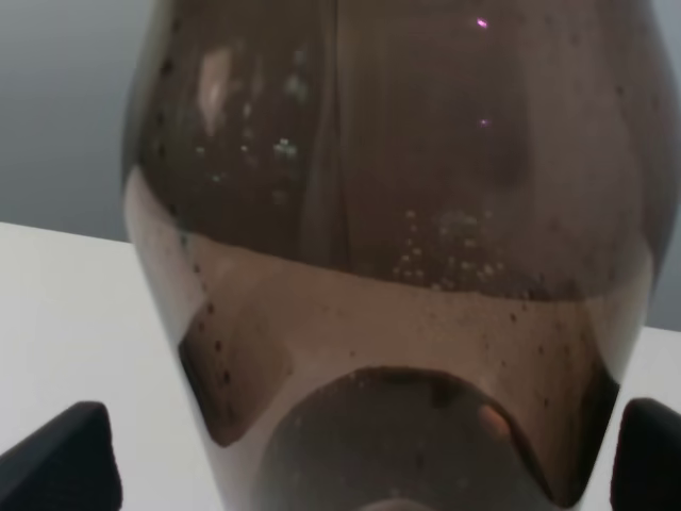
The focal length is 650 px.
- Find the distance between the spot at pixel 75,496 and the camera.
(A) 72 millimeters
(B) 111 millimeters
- B
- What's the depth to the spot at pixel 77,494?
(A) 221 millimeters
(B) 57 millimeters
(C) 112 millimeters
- C
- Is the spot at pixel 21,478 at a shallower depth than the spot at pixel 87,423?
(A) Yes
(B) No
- A
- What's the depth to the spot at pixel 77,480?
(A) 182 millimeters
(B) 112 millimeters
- B
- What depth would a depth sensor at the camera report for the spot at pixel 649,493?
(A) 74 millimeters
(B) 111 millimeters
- B
